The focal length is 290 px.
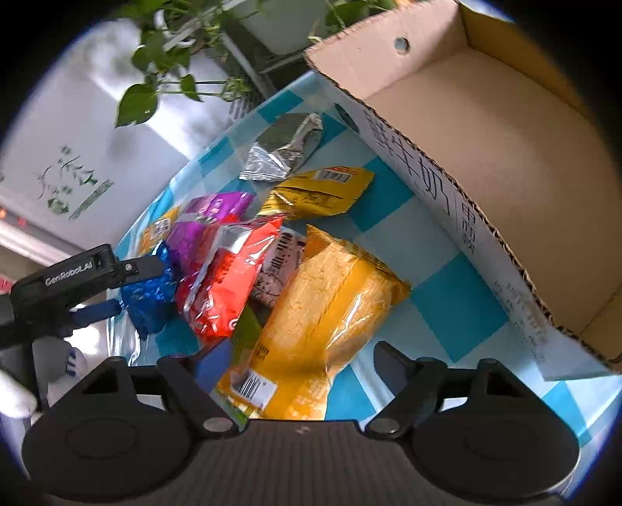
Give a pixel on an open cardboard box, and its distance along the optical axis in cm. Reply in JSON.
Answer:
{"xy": [486, 129], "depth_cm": 17.8}

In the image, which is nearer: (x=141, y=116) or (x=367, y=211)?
(x=367, y=211)

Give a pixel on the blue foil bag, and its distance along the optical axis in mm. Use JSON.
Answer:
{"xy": [149, 296], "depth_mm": 226}

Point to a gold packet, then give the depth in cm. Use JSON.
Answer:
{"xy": [319, 190], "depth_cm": 20.4}

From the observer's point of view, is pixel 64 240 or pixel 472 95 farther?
pixel 64 240

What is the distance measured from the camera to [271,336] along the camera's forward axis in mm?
148

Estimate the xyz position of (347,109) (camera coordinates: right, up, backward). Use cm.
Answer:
(3.5, 12.5, -20.2)

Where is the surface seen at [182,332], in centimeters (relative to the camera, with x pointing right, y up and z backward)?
(-11.5, -6.2, -25.3)

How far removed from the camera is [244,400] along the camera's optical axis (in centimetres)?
14.1

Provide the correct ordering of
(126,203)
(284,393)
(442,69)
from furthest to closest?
(126,203)
(442,69)
(284,393)

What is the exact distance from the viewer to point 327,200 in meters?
0.197

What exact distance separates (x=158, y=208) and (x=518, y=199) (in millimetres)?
424

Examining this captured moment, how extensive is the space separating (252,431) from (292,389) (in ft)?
0.295

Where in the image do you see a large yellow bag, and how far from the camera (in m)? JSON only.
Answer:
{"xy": [330, 304], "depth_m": 0.148}

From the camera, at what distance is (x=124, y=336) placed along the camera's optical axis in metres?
0.301

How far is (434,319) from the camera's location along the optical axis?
16.4 cm

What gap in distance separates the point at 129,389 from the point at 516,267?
143 mm

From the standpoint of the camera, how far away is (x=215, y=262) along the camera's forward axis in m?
0.179

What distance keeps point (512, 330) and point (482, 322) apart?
21 millimetres

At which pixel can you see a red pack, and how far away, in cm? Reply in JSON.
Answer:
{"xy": [233, 280], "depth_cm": 17.0}

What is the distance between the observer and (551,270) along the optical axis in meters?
0.130

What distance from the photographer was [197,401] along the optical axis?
63 mm
